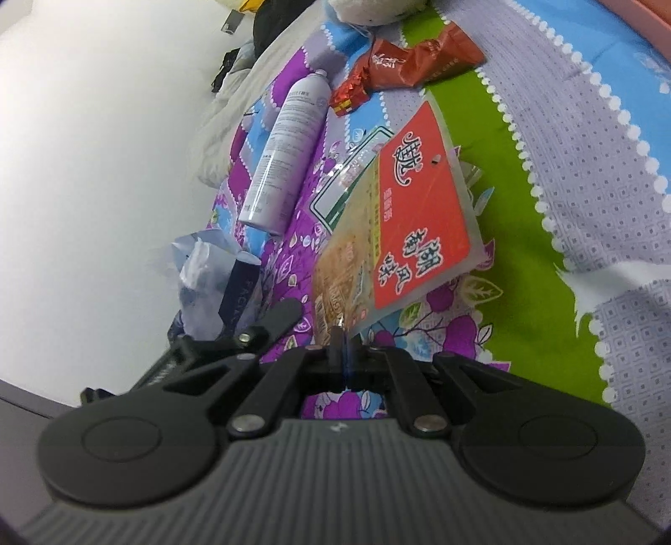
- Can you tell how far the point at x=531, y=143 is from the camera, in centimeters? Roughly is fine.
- 13 cm
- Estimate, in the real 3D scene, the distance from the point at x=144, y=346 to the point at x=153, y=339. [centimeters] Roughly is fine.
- 5 cm
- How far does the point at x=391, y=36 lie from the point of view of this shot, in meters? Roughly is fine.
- 0.27 m
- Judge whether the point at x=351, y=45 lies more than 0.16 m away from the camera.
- yes
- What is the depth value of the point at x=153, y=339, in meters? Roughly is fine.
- 1.09 m
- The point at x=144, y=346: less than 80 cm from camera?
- no
